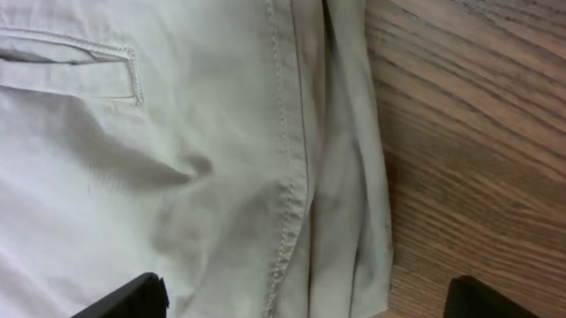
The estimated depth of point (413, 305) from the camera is twenty-one centimetres.
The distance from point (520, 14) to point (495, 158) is seven centimetres.
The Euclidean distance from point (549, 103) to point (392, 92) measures seven centimetres.
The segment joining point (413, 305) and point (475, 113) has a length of twelve centimetres.
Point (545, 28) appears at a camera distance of fifteen centimetres.
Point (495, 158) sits eighteen centimetres from the camera.
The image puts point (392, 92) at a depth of eighteen centimetres.
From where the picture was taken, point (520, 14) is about fifteen centimetres away.
